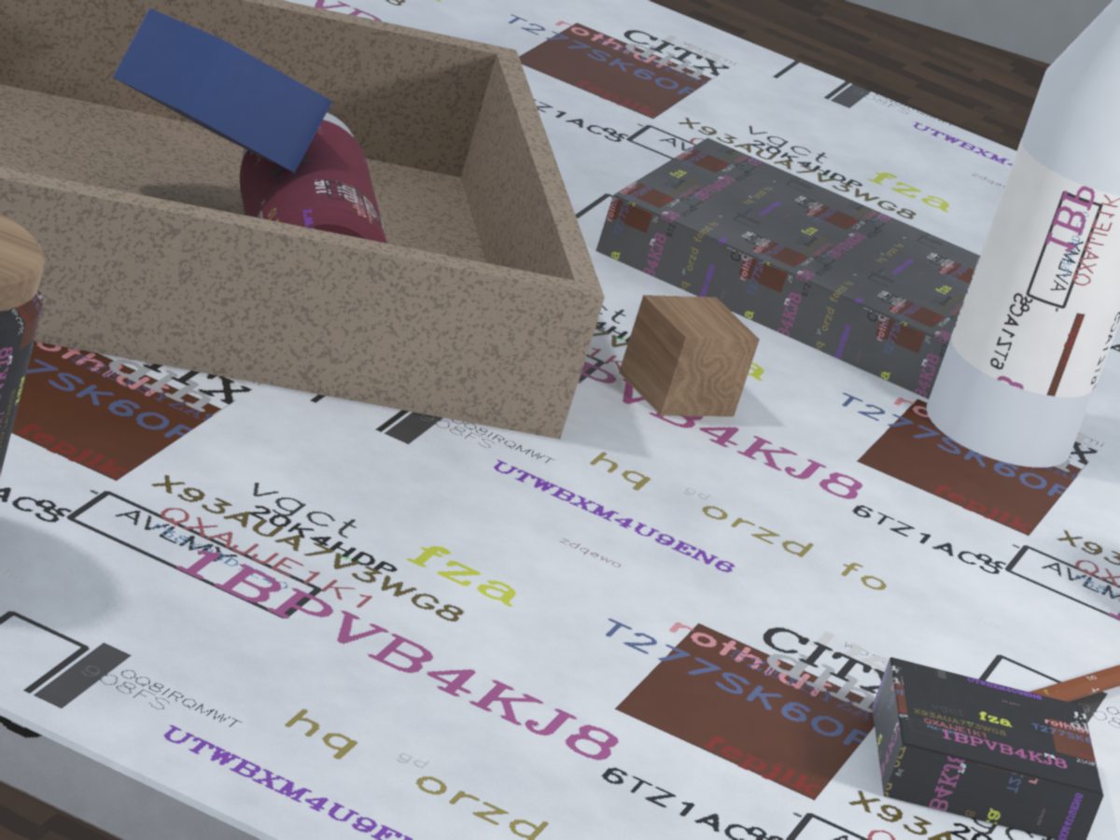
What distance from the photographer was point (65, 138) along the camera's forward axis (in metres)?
2.00

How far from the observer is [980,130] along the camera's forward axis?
183.85 inches

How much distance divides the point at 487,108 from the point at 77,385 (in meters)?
0.38

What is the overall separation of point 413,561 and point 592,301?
0.600 feet

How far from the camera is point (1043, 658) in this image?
178.9cm

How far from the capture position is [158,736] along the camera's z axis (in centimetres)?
151.6

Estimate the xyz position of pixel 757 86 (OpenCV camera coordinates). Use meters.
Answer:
(0.118, -0.199, 2.371)

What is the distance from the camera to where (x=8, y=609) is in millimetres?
1570

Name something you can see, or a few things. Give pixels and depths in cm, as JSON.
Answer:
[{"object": "book", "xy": [795, 260], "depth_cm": 204.6}, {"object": "tray", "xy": [222, 89], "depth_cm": 185.1}]

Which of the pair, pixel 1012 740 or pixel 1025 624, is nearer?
pixel 1012 740

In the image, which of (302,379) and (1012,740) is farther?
(302,379)

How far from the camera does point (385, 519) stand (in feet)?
5.68

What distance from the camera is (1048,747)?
1.65 m

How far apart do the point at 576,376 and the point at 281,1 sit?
12.84 inches

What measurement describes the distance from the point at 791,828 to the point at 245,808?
0.768ft

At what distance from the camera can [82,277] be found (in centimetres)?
178.0

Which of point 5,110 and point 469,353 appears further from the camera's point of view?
point 5,110

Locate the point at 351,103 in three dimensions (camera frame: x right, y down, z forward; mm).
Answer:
(-109, -165, 2072)
